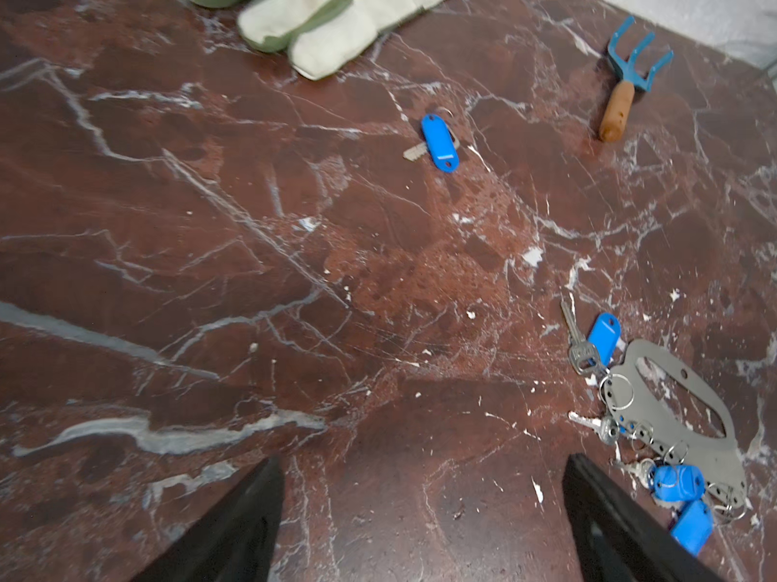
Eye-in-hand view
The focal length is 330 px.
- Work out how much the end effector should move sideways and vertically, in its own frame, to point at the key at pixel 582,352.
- right by 123 mm, down by 67 mm
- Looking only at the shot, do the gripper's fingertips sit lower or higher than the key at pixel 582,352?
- lower
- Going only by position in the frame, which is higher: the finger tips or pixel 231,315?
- pixel 231,315
